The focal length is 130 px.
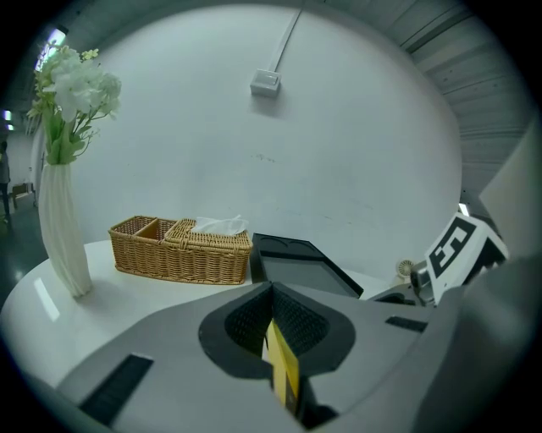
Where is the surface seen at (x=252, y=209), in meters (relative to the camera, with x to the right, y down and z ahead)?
(-0.062, -0.028, 0.431)

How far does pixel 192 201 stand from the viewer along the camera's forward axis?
413 millimetres

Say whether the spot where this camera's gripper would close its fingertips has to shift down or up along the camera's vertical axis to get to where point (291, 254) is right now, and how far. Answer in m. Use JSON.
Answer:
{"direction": "down", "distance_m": 0.044}

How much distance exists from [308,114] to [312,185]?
26.1cm

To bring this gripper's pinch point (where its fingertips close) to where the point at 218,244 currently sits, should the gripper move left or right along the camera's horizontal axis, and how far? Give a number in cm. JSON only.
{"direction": "left", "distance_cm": 10.9}

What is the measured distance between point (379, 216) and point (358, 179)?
0.207 meters

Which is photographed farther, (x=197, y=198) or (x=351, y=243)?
(x=351, y=243)

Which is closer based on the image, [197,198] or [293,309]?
[293,309]

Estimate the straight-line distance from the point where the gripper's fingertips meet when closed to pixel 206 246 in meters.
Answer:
0.176

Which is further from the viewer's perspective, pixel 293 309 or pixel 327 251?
pixel 327 251

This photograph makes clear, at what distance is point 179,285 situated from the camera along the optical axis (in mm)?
216

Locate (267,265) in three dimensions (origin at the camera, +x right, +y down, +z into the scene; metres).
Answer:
(-0.009, 0.106, 0.270)

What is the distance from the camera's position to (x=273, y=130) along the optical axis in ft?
1.249

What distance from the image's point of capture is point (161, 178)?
0.387m

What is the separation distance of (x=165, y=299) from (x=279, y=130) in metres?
0.541

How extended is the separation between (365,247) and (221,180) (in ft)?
2.139

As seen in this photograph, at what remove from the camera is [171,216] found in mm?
418

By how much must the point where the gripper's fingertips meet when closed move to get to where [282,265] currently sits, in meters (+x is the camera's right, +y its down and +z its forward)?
(0.018, 0.059, 0.174)

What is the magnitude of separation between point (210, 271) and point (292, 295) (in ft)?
0.728

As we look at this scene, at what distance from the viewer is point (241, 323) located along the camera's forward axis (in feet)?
0.216

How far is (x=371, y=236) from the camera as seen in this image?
1.589 ft

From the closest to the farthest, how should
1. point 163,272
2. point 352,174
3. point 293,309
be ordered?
point 293,309
point 163,272
point 352,174

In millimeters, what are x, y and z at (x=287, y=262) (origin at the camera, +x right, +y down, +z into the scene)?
(40, 111, 302)

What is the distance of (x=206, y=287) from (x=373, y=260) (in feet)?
2.296

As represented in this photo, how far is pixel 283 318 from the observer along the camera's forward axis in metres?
0.084

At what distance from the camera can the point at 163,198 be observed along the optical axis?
0.403 metres

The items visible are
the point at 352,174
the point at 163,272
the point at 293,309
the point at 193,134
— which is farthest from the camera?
the point at 352,174
